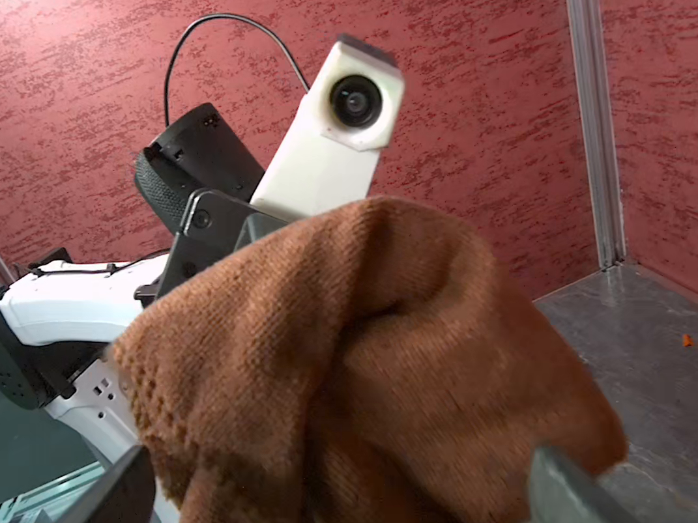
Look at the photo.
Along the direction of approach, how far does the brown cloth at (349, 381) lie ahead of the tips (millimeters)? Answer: 16
